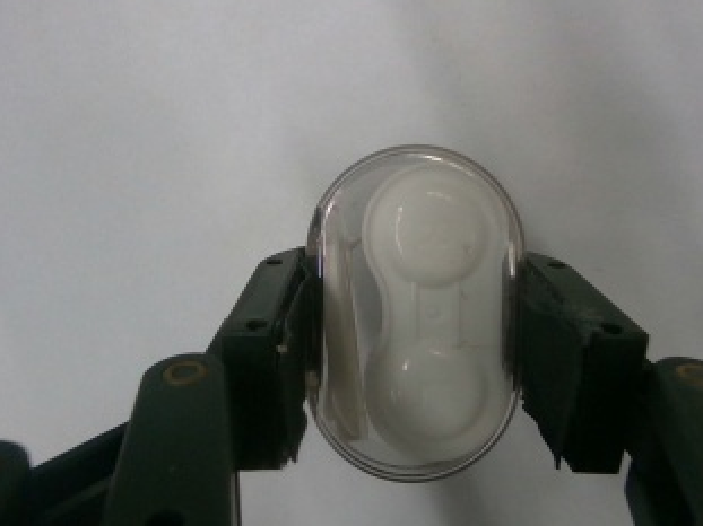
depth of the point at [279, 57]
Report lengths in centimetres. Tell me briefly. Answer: 15.2 cm from the camera.
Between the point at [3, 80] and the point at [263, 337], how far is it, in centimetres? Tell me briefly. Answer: Approximately 15.1 cm.
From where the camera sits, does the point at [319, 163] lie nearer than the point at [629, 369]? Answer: no
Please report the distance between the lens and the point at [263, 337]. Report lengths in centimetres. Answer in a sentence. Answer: That's 7.0 cm.
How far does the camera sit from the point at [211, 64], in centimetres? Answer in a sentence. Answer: I'd say 15.4 cm.
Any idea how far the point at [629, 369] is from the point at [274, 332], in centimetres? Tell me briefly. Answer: About 5.0 cm apart.
